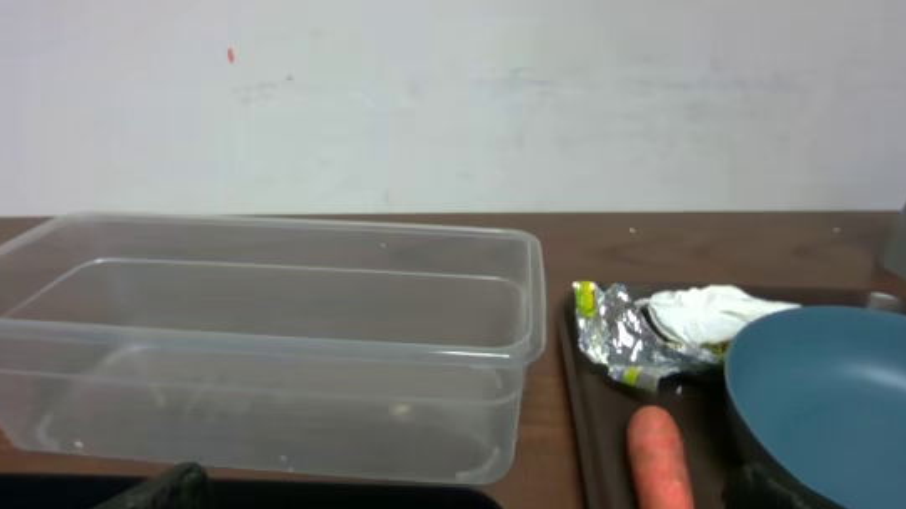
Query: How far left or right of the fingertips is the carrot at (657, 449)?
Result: right: 97 millimeters
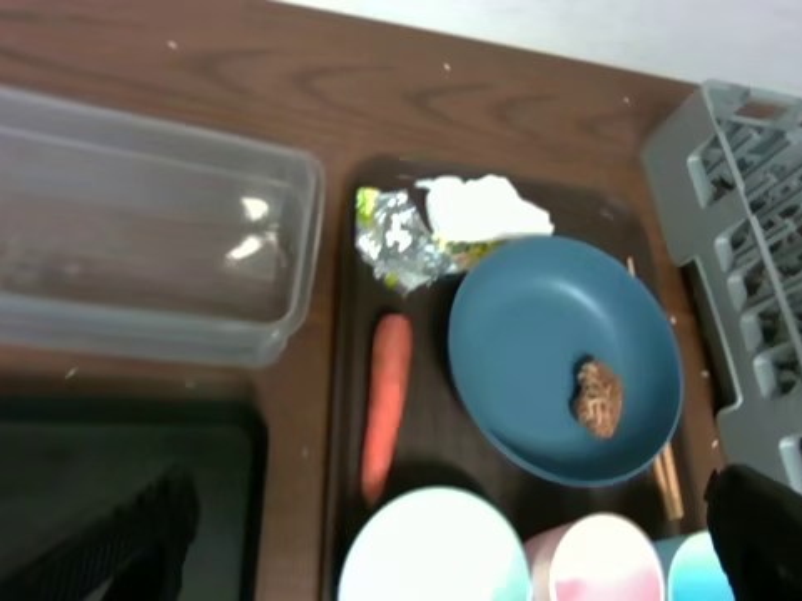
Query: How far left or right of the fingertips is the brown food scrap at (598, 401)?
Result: right: 114 millimeters
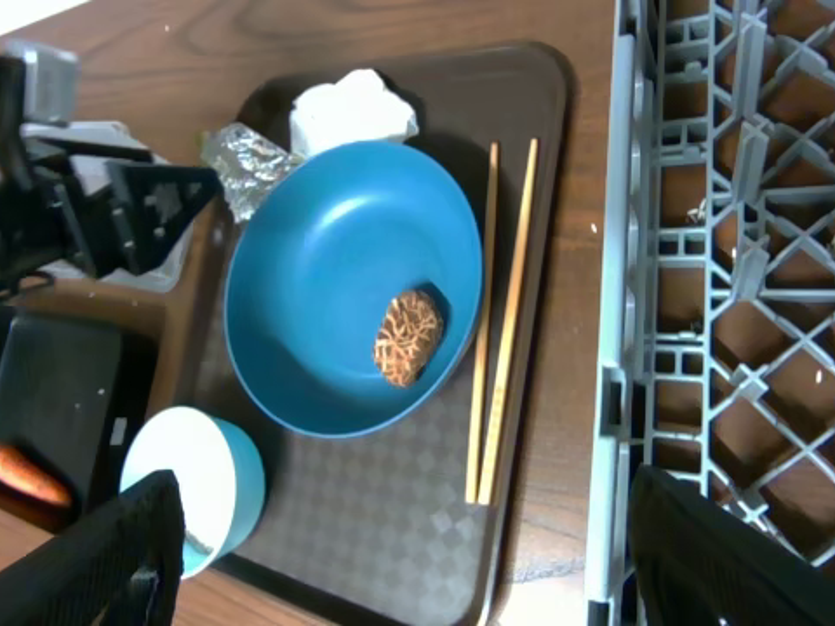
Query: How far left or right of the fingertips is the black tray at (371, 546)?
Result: left: 28 millimeters
